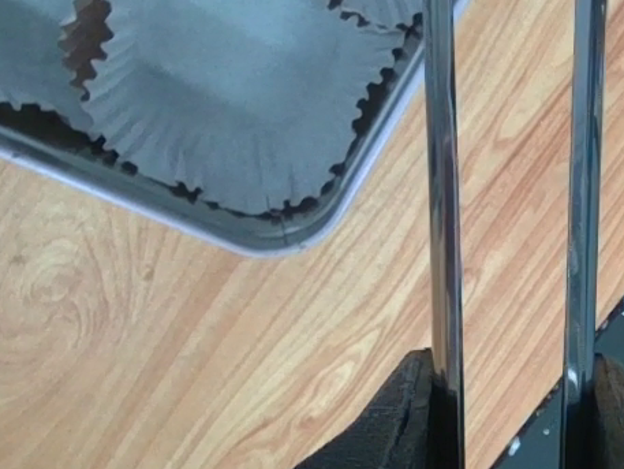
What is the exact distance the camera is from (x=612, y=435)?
0.332ft

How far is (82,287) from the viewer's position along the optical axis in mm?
281

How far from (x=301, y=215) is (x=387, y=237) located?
0.063m

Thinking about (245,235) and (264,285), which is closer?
(245,235)

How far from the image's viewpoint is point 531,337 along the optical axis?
305mm

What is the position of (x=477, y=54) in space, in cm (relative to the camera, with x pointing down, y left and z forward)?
(-5.3, -4.9, 25.8)

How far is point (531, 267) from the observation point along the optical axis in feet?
0.959

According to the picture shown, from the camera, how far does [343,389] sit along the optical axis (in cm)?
30.7

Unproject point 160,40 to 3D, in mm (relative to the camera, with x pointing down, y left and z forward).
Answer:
(-46, 34, 228)

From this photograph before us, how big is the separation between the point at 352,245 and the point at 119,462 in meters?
0.108

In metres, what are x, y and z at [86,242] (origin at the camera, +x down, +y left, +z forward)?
(0.003, 0.062, 0.275)

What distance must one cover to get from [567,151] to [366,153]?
0.086 m

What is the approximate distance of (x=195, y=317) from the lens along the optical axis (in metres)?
0.290

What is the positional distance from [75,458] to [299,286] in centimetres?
9.3

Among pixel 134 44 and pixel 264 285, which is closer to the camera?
pixel 134 44

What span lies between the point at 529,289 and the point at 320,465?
21.2 cm

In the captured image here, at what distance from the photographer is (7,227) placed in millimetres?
271

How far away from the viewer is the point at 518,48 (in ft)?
0.847

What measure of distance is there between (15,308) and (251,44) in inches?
4.25

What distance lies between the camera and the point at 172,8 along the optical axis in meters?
0.225
